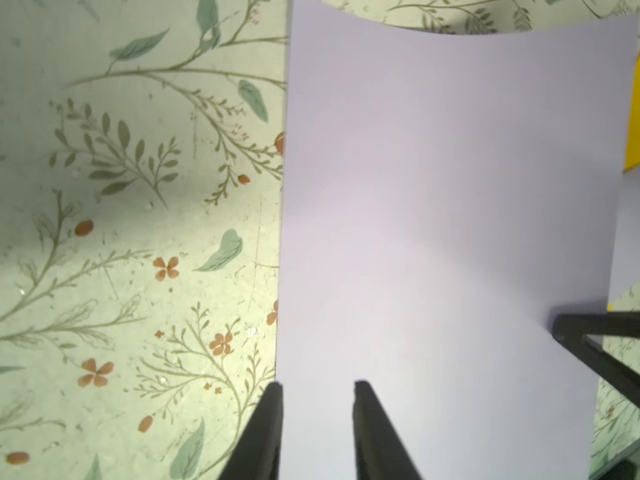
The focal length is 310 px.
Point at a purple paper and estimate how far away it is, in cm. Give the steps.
Pixel: (457, 141)
Endpoints: (281, 244), (611, 262)
Size in pixels = √((611 - 281)² + (262 - 244)²) = 330 px
True size ≈ 19.6 cm
Distance from the camera = focal length × true size / size in pixels = 310 × 19.6 / 330 = 18.4 cm
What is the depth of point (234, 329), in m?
0.172
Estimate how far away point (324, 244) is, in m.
0.188
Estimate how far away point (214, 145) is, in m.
0.158
